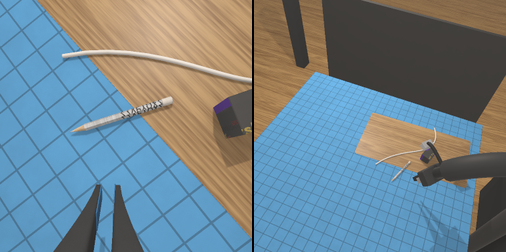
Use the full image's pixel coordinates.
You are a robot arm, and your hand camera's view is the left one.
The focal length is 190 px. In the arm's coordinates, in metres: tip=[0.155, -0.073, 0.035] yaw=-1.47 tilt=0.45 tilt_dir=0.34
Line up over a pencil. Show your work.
Pencil: at (125, 114)
Spot straight below the gripper: (119, 179)
Error right in the picture ≈ 0.007 m
Error up in the picture ≈ 0.087 m
Picture right, in the arm's axes = (cos(yaw), sin(yaw)) = (cos(-1.47), sin(-1.47)) = (0.101, -0.995)
Picture up, in the arm's axes = (-sin(yaw), cos(yaw)) = (0.995, 0.101)
Move = error right * picture right + error up * picture up = 0.007 * (0.101, -0.995) + 0.087 * (0.995, 0.101) = (0.087, 0.002) m
Target = tip + move = (0.155, -0.073) + (0.087, 0.002) = (0.242, -0.071) m
Distance to move = sqrt(0.087^2 + 0.002^2) = 0.087 m
Already lined up (within 0.02 m)? 0.087 >= 0.02, so no
